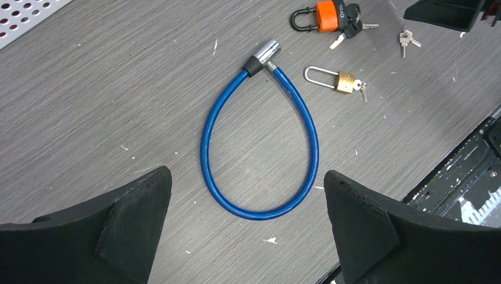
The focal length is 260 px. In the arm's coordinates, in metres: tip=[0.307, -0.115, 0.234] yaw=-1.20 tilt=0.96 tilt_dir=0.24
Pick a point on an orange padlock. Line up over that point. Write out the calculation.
Orange padlock: at (331, 18)
Where the gripper would land: (219, 166)
Offset right in the picture ~ 0.160 m
Offset up in the picture ~ 0.221 m
Picture right, in the arm's axes = (cos(yaw), sin(yaw)) = (cos(-1.20), sin(-1.20)) = (0.362, -0.932)
Picture up, in the arm's axes = (-sin(yaw), cos(yaw)) = (0.932, 0.362)
Move = offset right * picture right + offset up * picture up = 0.160 * (0.362, -0.932) + 0.221 * (0.932, 0.362) = (0.264, -0.069) m
New position = tip + move = (0.307, -0.115) + (0.264, -0.069) = (0.571, -0.184) m
Distance to move = sqrt(0.264**2 + (-0.069)**2) = 0.273 m
Lined up already (within 0.02 m)? 0.273 >= 0.02, so no
